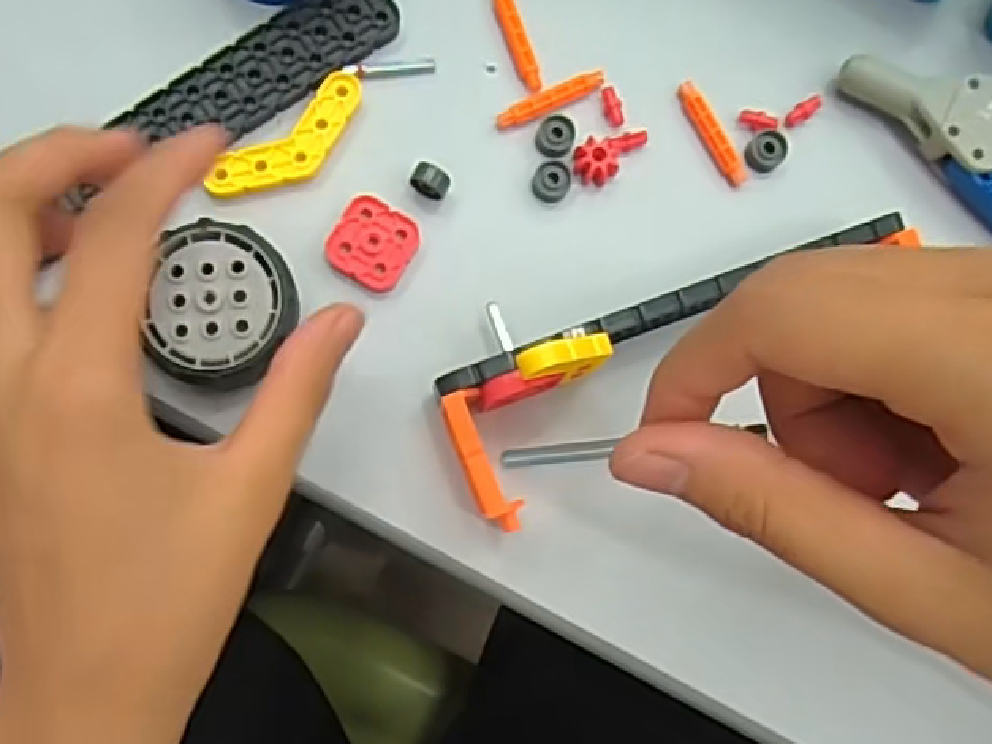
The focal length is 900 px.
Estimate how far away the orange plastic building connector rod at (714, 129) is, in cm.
29.1
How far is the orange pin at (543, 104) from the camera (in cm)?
29.1
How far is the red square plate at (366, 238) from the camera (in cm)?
28.6
